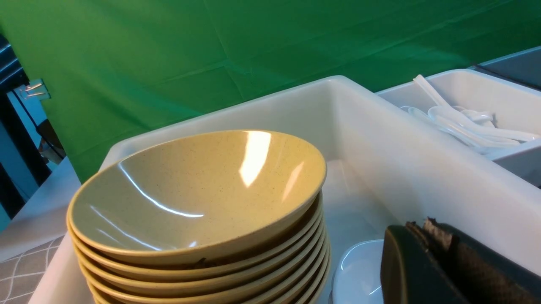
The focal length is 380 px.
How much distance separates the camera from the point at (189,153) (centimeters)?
43.9 cm
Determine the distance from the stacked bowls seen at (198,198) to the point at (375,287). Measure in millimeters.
206 mm
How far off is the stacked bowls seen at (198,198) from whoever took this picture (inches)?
16.8 in
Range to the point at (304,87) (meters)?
0.659 m
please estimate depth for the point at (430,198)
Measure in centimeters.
41.1 cm
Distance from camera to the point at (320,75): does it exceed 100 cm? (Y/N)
N
